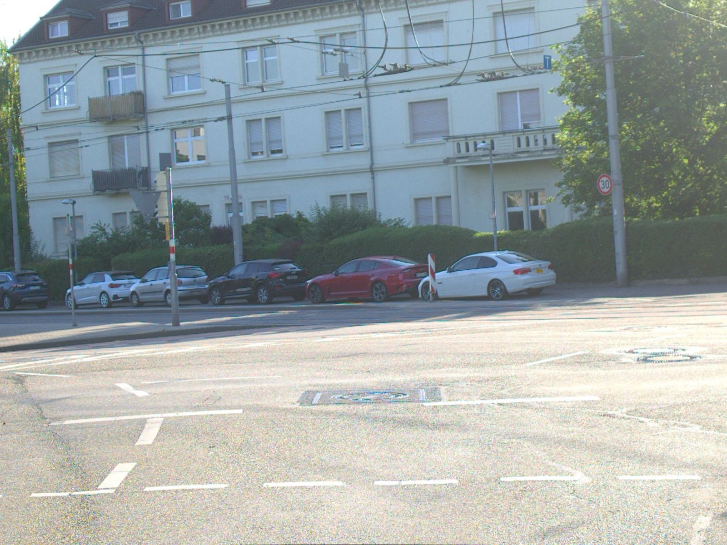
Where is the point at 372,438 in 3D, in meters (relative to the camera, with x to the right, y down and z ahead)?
(0.07, 1.22, 11.47)

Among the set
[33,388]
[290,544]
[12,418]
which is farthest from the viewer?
[33,388]

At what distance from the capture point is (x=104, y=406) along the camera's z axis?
14502 mm

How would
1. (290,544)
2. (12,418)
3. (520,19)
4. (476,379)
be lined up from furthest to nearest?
(520,19), (476,379), (12,418), (290,544)

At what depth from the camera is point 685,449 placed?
10.6 meters

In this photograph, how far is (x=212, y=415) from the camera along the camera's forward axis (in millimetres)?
13106

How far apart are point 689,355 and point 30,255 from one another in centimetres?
5752

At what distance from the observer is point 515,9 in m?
68.3

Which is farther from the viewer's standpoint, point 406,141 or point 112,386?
point 406,141

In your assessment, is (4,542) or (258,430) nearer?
(4,542)

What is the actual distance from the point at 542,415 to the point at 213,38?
65416mm

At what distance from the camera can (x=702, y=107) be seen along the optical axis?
47805 mm

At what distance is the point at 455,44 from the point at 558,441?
197 ft

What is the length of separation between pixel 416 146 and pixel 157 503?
62357 millimetres

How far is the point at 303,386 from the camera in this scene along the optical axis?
50.6 ft

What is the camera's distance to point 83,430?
12.5 meters

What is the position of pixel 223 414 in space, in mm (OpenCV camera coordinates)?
(-1179, 1186, 13103)

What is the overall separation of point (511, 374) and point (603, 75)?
3727 centimetres

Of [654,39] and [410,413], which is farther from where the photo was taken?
[654,39]

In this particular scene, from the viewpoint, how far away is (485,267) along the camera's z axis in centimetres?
4548

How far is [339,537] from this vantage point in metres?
7.96

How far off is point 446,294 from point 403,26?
1276 inches

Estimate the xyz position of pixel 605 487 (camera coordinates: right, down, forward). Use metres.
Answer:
(1.43, 1.26, 9.22)
